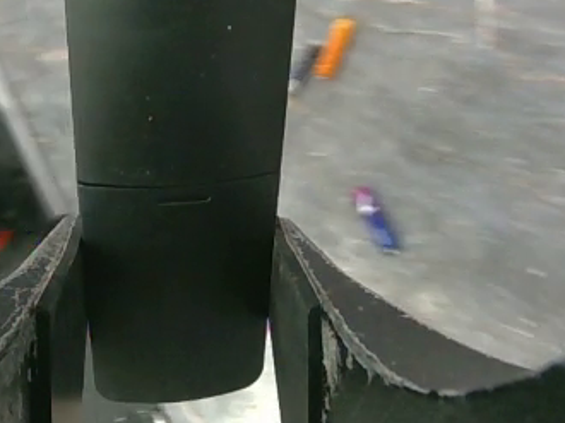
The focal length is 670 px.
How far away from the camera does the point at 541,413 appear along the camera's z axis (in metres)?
0.04

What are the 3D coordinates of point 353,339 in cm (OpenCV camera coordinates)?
(0.8, 1.5, 8.5)

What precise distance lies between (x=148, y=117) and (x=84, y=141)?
12mm

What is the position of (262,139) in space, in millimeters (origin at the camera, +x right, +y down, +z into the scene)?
(-4, -13, 118)

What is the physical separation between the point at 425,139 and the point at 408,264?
76mm

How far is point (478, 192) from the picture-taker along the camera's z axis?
1.279 feet

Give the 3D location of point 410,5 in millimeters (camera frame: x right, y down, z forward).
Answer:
(83, -135, 444)

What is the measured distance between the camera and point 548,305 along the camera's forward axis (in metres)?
0.36

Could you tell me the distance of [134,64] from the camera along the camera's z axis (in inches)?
4.06

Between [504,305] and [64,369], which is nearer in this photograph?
[64,369]

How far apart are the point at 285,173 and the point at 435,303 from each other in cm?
12.3

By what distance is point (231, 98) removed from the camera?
0.11 m

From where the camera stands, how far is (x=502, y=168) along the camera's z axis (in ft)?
1.28

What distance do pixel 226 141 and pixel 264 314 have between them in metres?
0.04

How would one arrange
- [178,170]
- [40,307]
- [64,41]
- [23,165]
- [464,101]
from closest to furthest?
[40,307], [178,170], [464,101], [23,165], [64,41]

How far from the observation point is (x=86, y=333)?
0.12 metres

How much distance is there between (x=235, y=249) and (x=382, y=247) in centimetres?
27.9

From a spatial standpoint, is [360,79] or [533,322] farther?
[360,79]

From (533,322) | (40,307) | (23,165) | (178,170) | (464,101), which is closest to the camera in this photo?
(40,307)

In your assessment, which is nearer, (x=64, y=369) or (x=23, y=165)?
(x=64, y=369)

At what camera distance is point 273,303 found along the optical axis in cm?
12.6

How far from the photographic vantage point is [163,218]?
12.0 cm

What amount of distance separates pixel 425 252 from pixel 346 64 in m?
0.14
